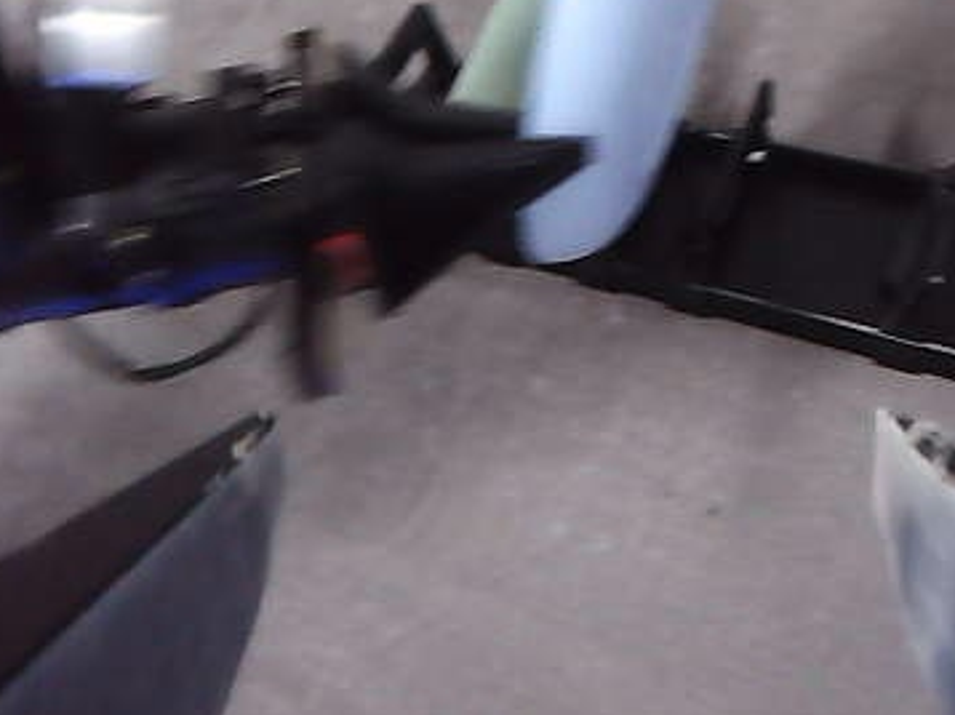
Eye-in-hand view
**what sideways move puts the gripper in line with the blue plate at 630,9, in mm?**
Right: 11 millimeters.

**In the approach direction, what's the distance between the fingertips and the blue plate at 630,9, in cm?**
31.8 centimeters.

